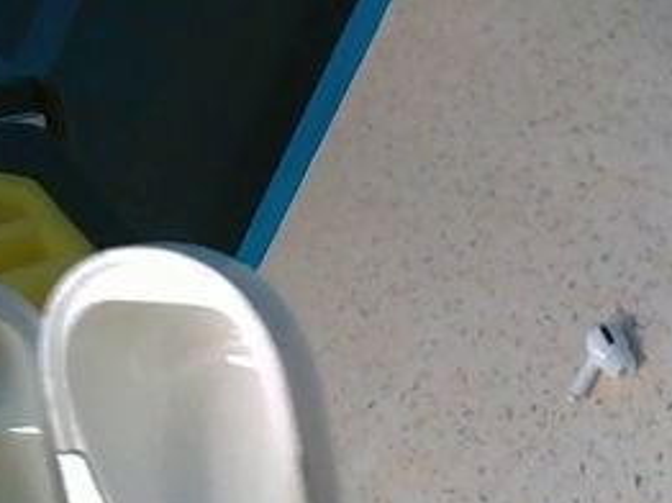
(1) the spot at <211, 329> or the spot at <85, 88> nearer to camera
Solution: The spot at <211, 329>.
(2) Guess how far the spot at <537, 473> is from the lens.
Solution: ~15 inches.
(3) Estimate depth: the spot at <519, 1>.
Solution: ~21 inches.
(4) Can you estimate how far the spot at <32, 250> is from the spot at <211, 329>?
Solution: ~2 inches.
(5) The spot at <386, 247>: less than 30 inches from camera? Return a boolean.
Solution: True
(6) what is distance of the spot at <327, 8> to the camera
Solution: ~29 inches.
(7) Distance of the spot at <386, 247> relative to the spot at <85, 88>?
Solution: ~10 inches.
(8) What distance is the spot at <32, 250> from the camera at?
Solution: ~5 inches.
